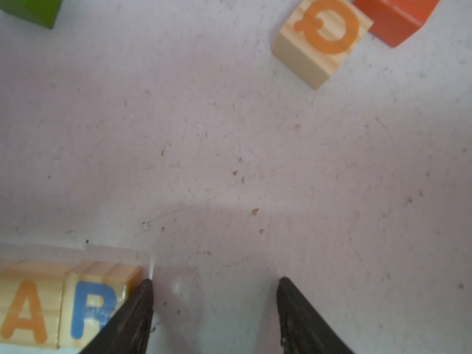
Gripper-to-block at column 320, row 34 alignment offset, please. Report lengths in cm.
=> 4.5 to the right, 10.1 up
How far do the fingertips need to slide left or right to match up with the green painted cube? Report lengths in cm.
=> 9.3 to the left
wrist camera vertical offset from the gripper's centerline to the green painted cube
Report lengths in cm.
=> 11.2 up
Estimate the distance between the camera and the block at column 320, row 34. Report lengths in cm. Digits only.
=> 8.8
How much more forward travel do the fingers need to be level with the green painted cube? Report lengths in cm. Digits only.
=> 5.8
